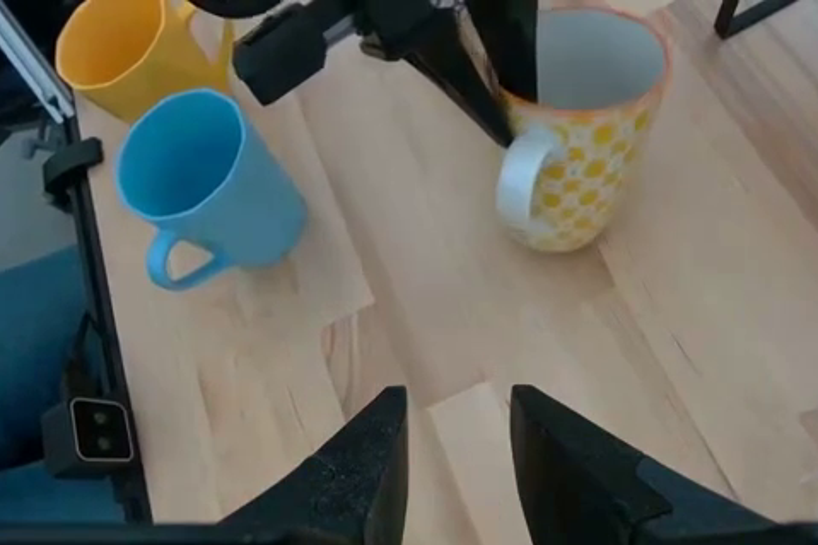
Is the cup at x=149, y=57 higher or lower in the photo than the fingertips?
higher

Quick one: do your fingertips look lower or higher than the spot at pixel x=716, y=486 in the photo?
higher

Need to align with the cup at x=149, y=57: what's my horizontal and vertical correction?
18.0 centimetres left, 8.4 centimetres up

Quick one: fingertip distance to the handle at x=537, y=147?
~16.9 centimetres

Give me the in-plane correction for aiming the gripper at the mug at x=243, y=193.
10.8 centimetres left, 0.6 centimetres up

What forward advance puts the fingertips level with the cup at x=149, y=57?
~29.4 centimetres

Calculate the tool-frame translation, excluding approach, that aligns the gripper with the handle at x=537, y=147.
4.5 centimetres right, 3.7 centimetres up

